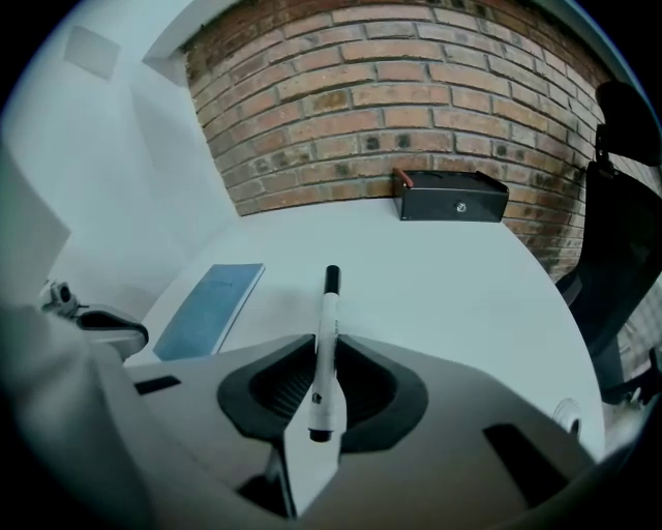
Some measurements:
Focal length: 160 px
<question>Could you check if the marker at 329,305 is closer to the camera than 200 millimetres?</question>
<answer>Yes</answer>
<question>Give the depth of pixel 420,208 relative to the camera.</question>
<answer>Pixel 420,208 sits about 27.6 centimetres away.</answer>
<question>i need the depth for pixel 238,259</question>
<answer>About 31.7 centimetres from the camera.</answer>
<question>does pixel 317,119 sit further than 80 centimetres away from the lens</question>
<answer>No</answer>
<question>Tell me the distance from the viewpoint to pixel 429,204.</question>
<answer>About 26.6 centimetres from the camera.</answer>
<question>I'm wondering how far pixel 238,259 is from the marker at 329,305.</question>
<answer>It comes to 27.4 centimetres.</answer>
